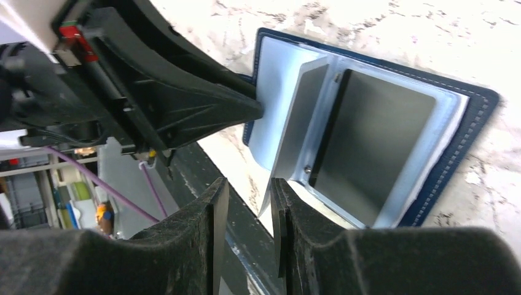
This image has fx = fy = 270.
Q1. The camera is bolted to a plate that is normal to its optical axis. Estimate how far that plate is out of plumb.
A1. 41°

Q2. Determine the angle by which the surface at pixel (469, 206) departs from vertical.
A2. 90°

